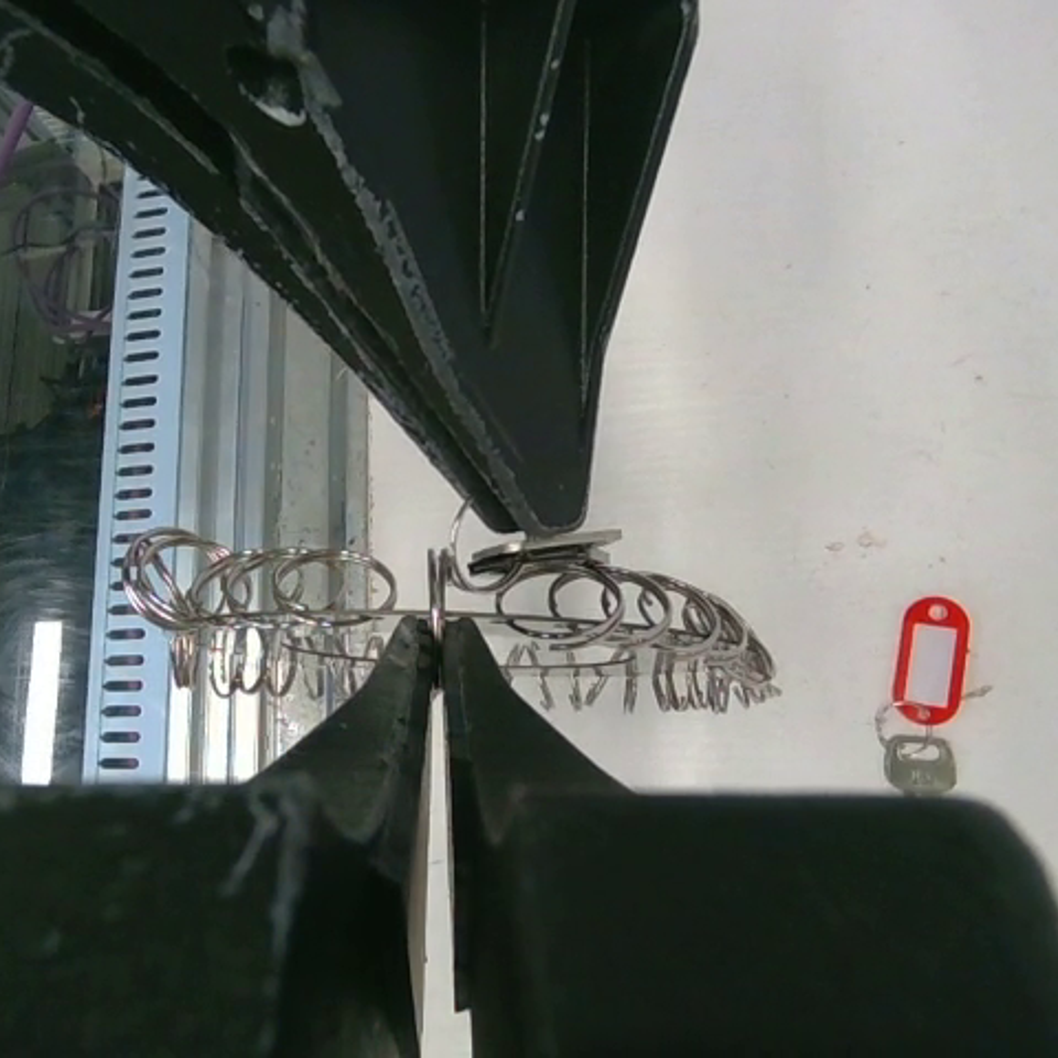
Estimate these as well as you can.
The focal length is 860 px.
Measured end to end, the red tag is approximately 5 centimetres.
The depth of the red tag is 32 centimetres.
